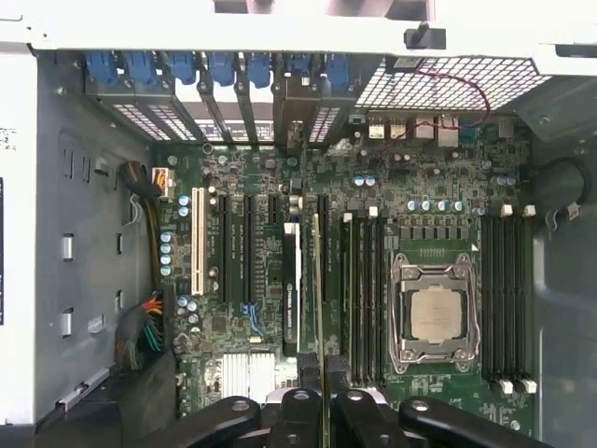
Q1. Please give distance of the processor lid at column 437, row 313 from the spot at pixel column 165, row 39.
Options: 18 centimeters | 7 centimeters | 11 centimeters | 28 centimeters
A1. 28 centimeters

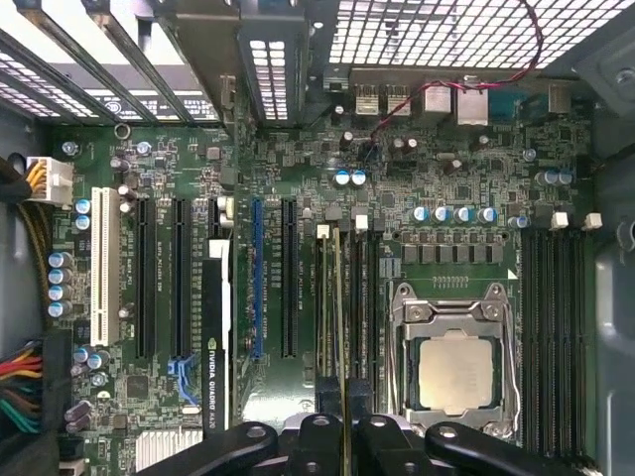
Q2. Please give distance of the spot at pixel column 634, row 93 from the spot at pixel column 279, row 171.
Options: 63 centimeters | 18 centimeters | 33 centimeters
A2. 18 centimeters

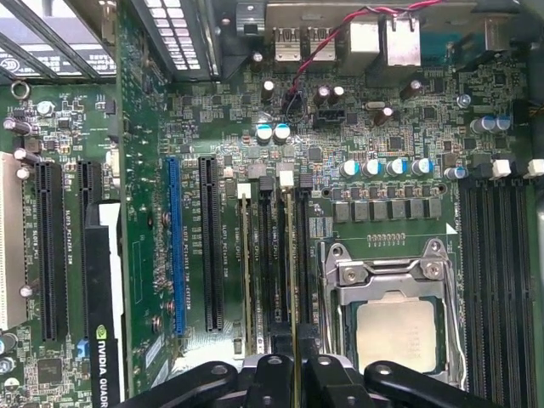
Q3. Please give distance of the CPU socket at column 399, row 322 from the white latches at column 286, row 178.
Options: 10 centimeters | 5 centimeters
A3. 10 centimeters

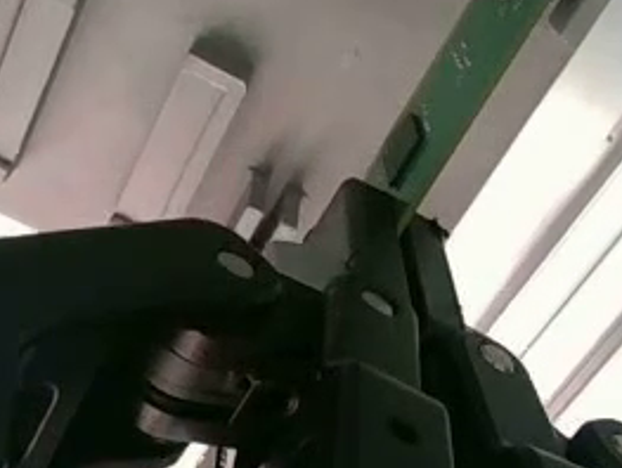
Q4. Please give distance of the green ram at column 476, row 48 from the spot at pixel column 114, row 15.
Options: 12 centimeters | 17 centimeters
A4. 12 centimeters

